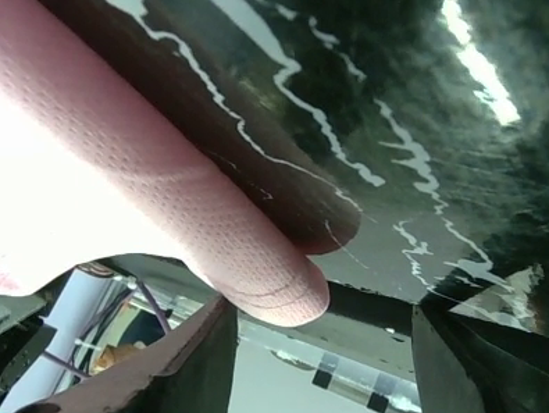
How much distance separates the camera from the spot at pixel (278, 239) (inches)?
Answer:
4.4 in
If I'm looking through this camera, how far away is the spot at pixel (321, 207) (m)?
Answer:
0.098 m
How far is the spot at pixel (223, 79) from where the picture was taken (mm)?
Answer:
69 mm
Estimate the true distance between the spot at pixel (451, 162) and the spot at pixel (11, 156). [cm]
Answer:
8.3 cm
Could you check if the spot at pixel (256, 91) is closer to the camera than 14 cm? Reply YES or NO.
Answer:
YES
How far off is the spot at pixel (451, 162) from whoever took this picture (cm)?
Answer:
6.2 cm
